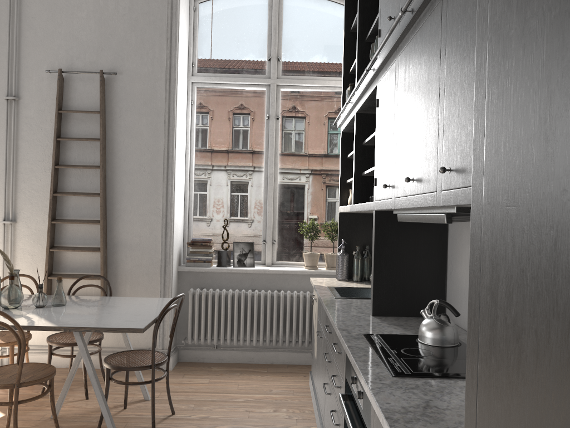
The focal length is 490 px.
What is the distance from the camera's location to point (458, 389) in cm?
157

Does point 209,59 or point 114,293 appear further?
point 209,59

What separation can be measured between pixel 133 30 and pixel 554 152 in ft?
15.5

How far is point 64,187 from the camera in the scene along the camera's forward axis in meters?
4.66

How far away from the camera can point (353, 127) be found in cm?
406

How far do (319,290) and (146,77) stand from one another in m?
2.63

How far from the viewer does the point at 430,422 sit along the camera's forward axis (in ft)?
4.29

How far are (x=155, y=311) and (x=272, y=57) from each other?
295 centimetres

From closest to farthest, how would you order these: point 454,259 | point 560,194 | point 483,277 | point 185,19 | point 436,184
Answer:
point 560,194 → point 483,277 → point 436,184 → point 454,259 → point 185,19

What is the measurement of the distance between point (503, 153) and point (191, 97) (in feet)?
15.6

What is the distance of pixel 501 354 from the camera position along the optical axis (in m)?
0.72

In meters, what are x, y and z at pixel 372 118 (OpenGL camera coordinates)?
(0.62, 0.70, -3.50)

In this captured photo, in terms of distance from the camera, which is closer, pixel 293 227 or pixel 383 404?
pixel 383 404

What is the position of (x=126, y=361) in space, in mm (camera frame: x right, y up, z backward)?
(-1108, -997, -3441)

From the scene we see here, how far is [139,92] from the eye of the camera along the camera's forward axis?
4660 mm

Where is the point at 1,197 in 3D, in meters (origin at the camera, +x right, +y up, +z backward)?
(-2.67, 0.19, -4.65)

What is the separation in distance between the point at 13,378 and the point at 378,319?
88.1 inches

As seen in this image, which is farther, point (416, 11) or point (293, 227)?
point (293, 227)

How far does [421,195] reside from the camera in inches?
72.4

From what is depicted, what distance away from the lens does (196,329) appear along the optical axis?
4769 millimetres

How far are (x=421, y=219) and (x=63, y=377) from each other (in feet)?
12.4

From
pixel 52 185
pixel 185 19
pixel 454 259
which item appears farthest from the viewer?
pixel 185 19

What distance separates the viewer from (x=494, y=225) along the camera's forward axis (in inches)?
29.7
